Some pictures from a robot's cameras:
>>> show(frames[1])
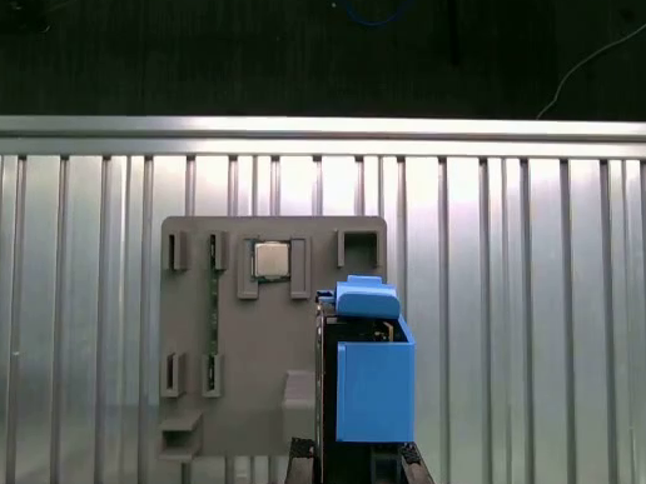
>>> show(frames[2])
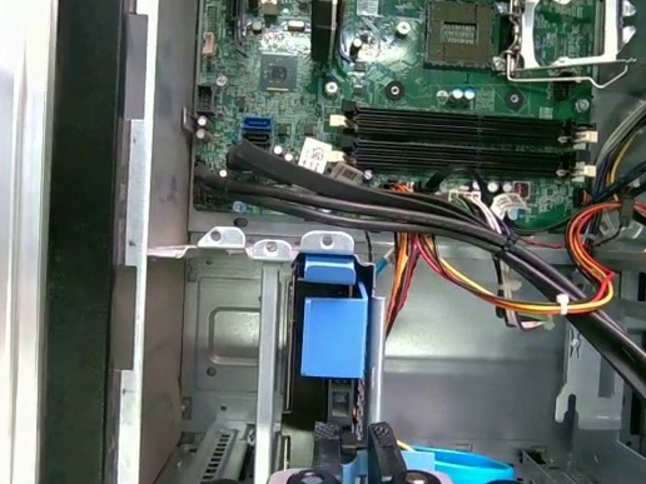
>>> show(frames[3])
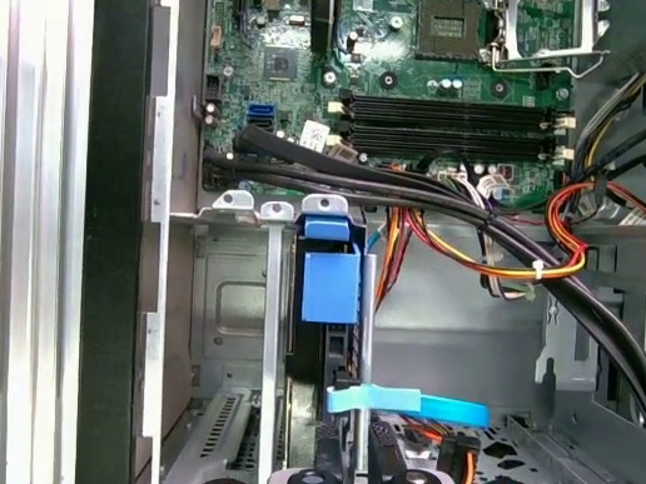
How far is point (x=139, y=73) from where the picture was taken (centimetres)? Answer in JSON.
{"answer_cm": 16.6}

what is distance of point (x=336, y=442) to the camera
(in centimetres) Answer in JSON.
{"answer_cm": 14.1}

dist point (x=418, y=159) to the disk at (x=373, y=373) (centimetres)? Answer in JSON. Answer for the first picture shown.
{"answer_cm": 37.1}

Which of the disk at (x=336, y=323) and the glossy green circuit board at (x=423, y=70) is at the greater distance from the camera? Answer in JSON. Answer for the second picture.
{"answer": "glossy green circuit board"}

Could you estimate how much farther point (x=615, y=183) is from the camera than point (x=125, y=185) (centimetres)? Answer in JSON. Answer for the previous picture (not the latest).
{"answer_cm": 14.7}

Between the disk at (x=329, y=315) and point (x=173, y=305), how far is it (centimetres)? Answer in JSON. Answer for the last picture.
{"answer_cm": 13.0}

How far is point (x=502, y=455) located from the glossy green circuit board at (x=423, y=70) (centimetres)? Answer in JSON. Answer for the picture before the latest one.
{"answer_cm": 25.3}

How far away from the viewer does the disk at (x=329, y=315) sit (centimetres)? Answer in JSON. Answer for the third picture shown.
{"answer_cm": 18.6}

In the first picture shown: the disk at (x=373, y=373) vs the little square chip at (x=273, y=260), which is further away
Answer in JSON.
{"answer": "little square chip"}

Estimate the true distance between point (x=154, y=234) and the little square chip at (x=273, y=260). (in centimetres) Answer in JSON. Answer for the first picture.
{"answer_cm": 11.5}

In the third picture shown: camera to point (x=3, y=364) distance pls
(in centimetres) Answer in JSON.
{"answer_cm": 33.8}

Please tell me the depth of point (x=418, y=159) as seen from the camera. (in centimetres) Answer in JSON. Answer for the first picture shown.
{"answer_cm": 46.9}

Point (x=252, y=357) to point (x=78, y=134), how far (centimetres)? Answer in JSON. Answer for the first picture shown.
{"answer_cm": 26.7}

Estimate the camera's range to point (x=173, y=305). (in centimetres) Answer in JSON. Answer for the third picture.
{"answer_cm": 28.1}

